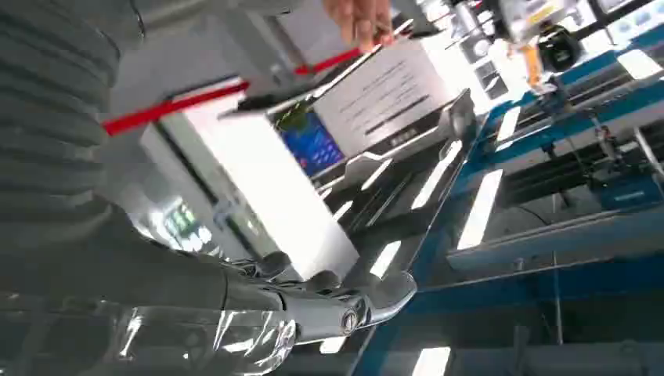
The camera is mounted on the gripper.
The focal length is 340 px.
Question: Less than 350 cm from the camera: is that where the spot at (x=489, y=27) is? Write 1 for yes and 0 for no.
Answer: 1

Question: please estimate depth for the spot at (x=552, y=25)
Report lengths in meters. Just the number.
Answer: 1.553

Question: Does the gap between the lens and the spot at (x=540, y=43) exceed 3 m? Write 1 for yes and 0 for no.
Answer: 0

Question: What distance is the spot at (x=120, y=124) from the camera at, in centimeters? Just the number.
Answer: 115.3

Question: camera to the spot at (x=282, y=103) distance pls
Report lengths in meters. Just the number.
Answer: 1.381

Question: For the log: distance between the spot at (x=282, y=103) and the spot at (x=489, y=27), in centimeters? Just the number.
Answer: 113.5

